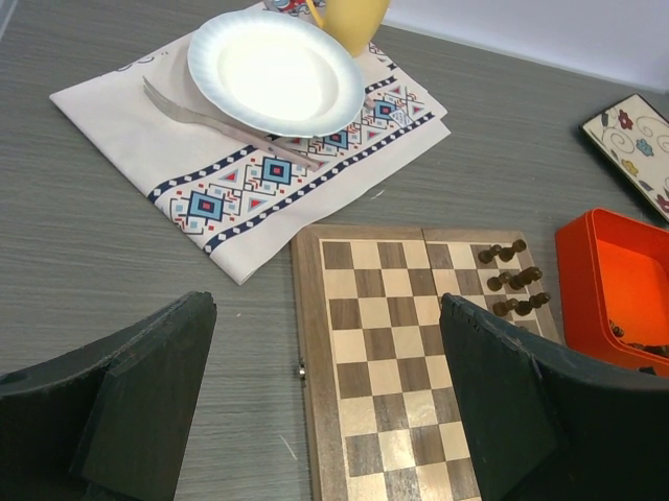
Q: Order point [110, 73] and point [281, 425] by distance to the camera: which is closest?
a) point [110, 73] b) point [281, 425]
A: b) point [281, 425]
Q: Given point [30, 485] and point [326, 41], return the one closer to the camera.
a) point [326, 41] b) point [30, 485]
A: b) point [30, 485]
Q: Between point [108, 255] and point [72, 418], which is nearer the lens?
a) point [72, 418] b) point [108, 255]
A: a) point [72, 418]
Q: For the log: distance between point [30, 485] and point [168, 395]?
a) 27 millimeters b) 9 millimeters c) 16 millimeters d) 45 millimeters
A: d) 45 millimeters
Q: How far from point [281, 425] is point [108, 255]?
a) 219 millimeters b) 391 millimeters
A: a) 219 millimeters
